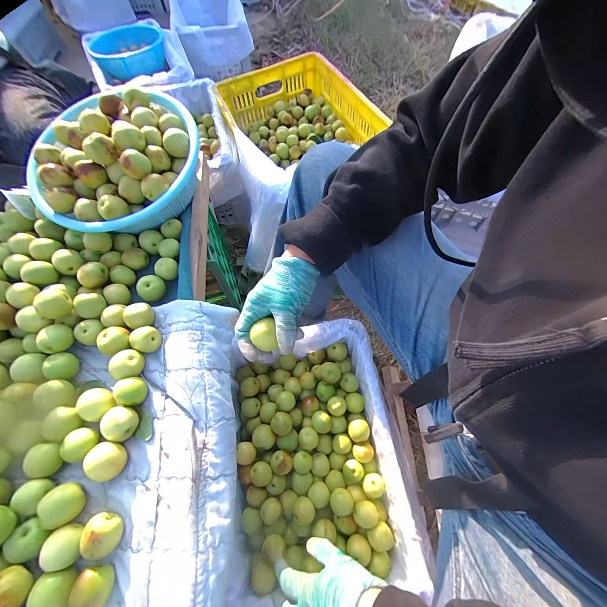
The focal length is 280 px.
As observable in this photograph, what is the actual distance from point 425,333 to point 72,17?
2.23 metres

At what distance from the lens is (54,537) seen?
0.28 metres

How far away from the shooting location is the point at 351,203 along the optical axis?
31.9cm

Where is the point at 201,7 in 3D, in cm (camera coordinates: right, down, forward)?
(-42.5, -122.8, 115.3)

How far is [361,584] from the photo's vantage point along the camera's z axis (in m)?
0.28

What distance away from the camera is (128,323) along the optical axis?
1.250ft

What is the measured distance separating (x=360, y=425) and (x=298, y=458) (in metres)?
0.12

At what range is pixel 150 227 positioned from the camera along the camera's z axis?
46.6 cm

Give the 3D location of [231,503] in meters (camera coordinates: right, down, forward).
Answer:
(-0.085, 0.238, 0.331)

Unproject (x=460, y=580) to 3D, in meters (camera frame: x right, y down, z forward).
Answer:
(0.156, 0.277, 0.279)

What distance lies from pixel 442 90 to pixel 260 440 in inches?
21.14

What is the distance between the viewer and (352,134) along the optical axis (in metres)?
0.86

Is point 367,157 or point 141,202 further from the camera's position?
point 141,202

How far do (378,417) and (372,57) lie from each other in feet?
5.25

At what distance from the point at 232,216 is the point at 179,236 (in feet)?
1.61

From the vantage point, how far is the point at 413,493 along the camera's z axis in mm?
572

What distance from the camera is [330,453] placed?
1.703 feet

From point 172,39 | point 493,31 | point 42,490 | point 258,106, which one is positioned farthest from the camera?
point 172,39

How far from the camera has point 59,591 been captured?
26.5 cm

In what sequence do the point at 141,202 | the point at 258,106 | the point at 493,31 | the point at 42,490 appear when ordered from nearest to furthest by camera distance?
the point at 42,490 < the point at 141,202 < the point at 493,31 < the point at 258,106

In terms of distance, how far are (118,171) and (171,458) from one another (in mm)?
409

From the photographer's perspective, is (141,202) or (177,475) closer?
(177,475)

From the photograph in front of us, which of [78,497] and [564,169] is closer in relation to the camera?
[564,169]
